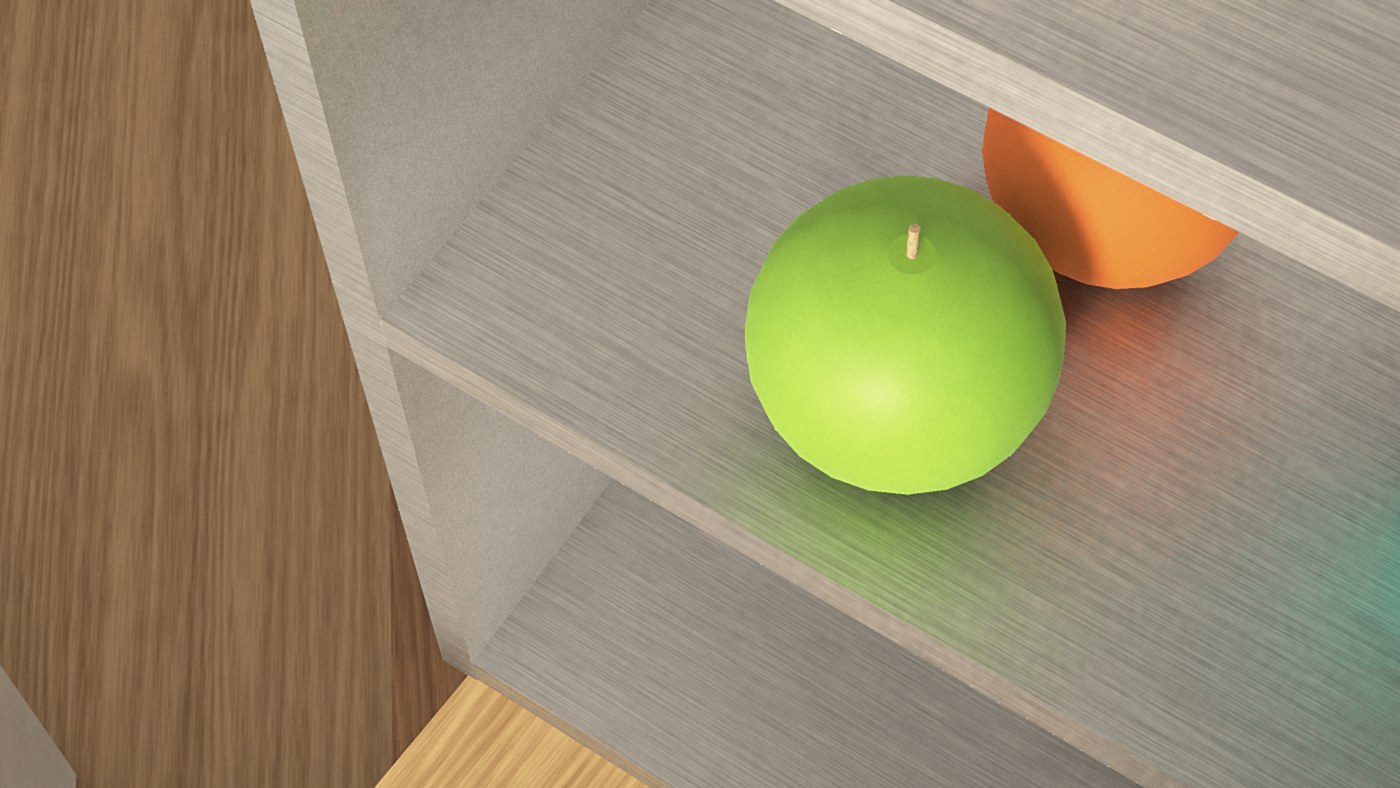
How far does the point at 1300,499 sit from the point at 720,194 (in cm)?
16.6

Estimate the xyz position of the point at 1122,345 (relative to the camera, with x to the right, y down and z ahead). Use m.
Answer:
(0.105, -0.012, 0.595)

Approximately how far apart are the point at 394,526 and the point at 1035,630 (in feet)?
1.09

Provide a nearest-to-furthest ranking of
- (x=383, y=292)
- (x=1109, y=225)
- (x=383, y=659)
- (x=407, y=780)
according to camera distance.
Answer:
(x=1109, y=225) < (x=383, y=292) < (x=407, y=780) < (x=383, y=659)

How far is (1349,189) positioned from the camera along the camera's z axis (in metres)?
0.36

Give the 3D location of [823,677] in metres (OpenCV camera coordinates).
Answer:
(0.041, 0.093, 0.785)

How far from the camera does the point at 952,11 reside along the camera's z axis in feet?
1.23

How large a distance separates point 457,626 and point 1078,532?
0.865ft

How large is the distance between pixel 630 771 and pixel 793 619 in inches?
2.92

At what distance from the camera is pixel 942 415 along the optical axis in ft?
1.73

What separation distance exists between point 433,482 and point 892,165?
165 millimetres

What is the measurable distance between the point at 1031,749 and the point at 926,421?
0.27 m

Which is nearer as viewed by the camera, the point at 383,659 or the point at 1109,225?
the point at 1109,225

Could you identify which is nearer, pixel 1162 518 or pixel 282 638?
pixel 1162 518

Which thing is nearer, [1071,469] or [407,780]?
[1071,469]

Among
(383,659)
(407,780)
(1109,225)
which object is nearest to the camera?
(1109,225)

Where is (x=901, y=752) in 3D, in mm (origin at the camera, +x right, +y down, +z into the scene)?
(65, 116, 772)

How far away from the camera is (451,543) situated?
72.2cm

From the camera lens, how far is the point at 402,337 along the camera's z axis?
60.5 centimetres

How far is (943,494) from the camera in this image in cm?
57.5

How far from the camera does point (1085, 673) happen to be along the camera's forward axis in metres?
0.55

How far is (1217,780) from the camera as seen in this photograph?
1.762 feet

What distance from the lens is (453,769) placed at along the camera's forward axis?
2.581ft
